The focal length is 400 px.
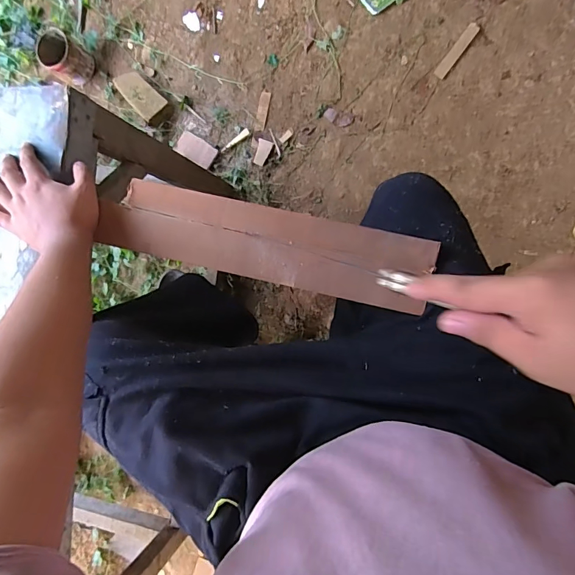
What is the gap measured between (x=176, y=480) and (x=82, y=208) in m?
0.354

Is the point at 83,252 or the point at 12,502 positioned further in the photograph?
the point at 83,252

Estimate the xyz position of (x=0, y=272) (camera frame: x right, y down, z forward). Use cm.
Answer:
(-41.8, -2.2, 59.0)

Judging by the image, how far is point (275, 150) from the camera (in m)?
1.057

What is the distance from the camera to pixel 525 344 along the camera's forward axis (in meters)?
0.240

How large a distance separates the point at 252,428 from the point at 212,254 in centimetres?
22.5

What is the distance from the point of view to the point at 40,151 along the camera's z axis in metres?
0.561

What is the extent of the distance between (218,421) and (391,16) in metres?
0.987

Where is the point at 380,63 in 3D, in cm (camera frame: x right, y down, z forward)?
(22.3, -53.7, 97.1)

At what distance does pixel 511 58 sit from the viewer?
0.911 meters

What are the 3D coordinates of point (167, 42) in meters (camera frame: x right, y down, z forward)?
(-0.330, -0.670, 1.109)

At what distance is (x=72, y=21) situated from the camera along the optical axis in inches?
45.89

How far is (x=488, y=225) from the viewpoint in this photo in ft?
3.076

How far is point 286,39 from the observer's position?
1.034 meters

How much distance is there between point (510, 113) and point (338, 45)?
17.18 inches

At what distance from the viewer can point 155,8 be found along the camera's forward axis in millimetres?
1113

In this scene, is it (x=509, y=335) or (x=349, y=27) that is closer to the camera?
(x=509, y=335)

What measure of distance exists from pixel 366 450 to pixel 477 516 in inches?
4.95

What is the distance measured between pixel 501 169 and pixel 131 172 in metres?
0.790

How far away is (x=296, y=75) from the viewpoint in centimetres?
103.2

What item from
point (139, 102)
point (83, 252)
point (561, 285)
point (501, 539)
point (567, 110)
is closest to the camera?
point (561, 285)

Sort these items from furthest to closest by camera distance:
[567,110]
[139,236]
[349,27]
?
1. [349,27]
2. [567,110]
3. [139,236]

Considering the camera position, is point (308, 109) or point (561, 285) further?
point (308, 109)
